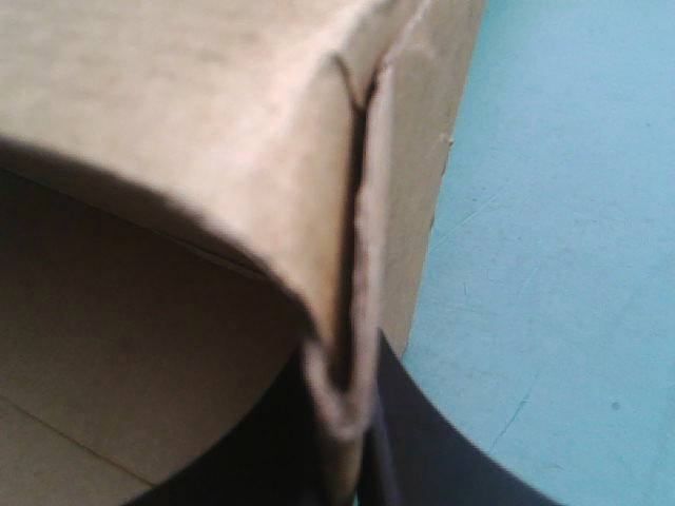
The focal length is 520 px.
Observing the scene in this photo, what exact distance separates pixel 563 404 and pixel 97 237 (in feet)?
0.752

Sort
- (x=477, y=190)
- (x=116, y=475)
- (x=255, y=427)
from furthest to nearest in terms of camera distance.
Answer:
(x=477, y=190), (x=116, y=475), (x=255, y=427)

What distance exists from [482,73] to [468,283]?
0.154 meters

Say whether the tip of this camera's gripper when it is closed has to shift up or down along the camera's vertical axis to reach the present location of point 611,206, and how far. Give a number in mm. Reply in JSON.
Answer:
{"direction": "up", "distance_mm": 44}

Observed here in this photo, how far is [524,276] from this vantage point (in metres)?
0.256

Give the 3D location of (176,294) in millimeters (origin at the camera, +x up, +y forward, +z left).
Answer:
(-31, 245, 75)

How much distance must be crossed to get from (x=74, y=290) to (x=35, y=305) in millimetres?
19

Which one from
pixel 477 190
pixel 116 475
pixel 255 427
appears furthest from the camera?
pixel 477 190

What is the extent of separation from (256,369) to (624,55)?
304 mm

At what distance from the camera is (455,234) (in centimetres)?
27.1

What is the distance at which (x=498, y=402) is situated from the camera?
224 millimetres

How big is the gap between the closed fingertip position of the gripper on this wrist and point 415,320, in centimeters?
12.9

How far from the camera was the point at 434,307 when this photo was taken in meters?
0.249

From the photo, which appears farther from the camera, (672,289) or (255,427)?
(672,289)

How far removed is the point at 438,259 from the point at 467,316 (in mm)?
33

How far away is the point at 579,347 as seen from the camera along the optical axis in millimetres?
236

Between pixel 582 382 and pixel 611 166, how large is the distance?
0.420ft

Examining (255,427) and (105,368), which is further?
(105,368)

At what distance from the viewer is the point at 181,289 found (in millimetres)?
246

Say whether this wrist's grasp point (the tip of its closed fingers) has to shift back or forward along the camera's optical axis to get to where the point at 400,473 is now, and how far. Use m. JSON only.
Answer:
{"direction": "back", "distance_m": 0.056}

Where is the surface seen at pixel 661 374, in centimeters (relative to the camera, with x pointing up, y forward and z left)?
(-6.3, 22.8, -14.1)

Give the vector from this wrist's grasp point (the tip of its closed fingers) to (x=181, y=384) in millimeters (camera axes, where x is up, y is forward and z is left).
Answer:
(-35, 104, 68)

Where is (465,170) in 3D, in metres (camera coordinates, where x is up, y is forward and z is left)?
(0.033, 0.294, -0.073)

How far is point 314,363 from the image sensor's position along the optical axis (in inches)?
3.86

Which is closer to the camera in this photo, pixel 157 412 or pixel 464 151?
pixel 157 412

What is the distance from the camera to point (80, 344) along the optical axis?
0.778ft

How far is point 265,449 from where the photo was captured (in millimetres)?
72
